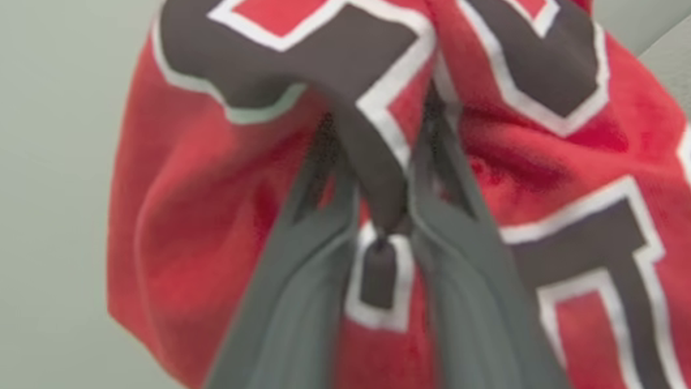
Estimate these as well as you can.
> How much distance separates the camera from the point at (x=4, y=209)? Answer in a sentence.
The camera sees the point at (x=4, y=209) at a depth of 53.2 centimeters.
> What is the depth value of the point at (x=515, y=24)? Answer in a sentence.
Measured from the camera, the point at (x=515, y=24) is 9.0 centimeters away.
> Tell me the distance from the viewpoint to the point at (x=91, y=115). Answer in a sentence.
In camera coordinates, the point at (x=91, y=115) has a depth of 54.5 centimeters.
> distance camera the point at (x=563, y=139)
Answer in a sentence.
Relative to the camera, the point at (x=563, y=139) sits at a depth of 9.4 centimeters.
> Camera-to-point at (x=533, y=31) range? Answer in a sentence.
The depth at the point at (x=533, y=31) is 9.1 centimeters.
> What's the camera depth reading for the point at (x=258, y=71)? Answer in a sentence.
The point at (x=258, y=71) lies at roughly 8.9 centimeters from the camera.
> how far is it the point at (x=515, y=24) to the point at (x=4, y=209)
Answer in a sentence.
Going straight from the point at (x=515, y=24) to the point at (x=4, y=209) covers 53.2 centimeters.
